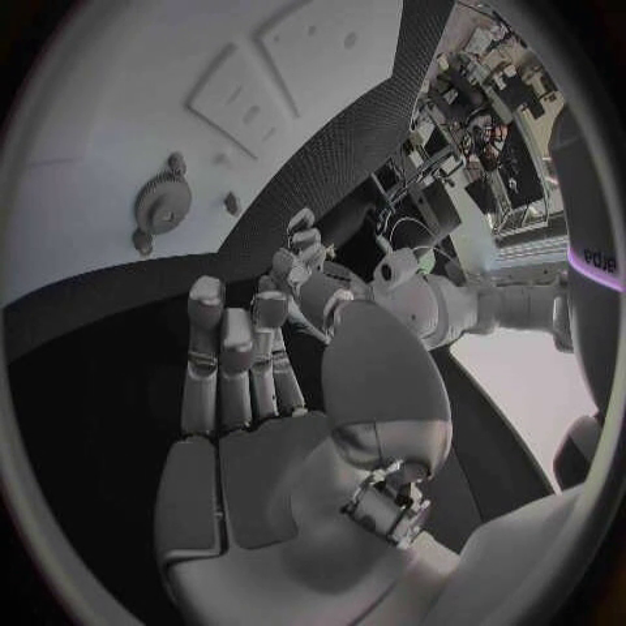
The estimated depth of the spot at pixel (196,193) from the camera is 160 mm.
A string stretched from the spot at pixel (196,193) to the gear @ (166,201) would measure 50 mm.
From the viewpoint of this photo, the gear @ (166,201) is 118 mm away.
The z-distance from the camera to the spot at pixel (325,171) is 330 mm.
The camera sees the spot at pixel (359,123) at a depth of 234 mm.
